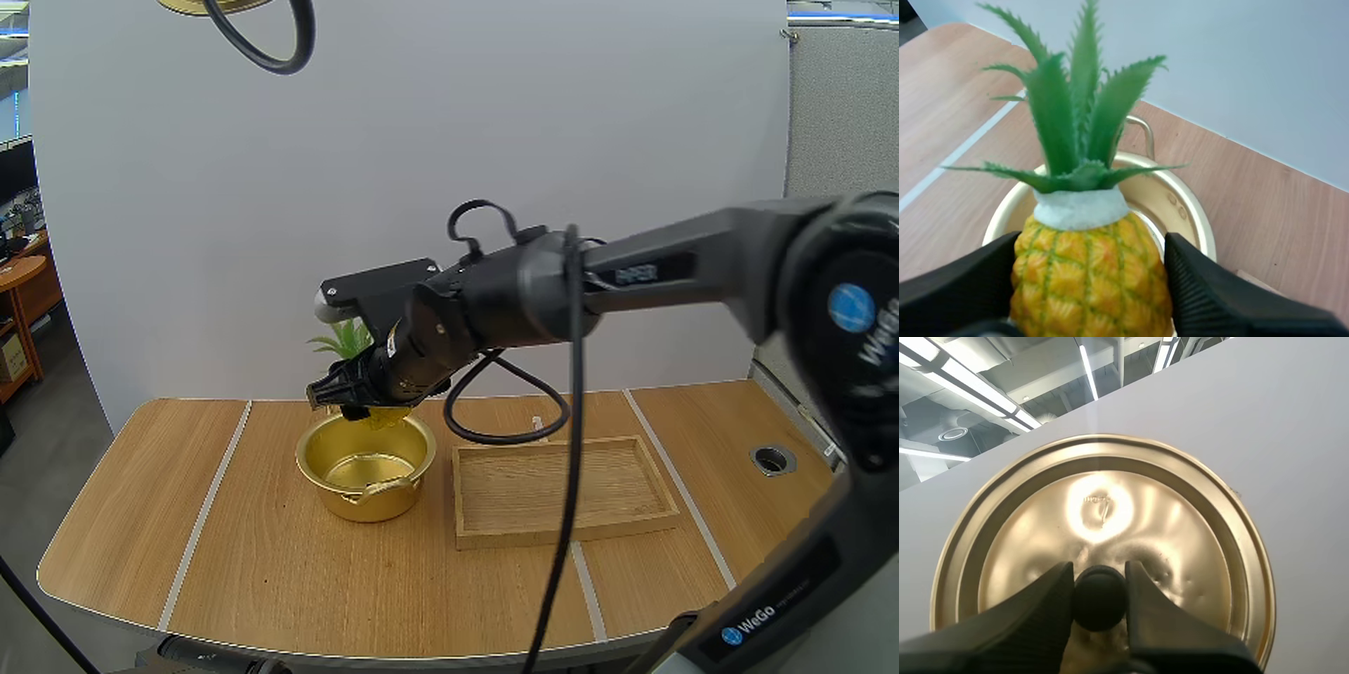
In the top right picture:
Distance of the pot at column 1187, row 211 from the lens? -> approx. 209 millimetres
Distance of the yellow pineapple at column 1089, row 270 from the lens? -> approx. 86 millimetres
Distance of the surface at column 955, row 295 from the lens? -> approx. 74 millimetres
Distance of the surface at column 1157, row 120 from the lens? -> approx. 346 millimetres
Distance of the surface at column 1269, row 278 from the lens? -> approx. 253 millimetres
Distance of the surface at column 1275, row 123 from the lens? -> approx. 282 millimetres
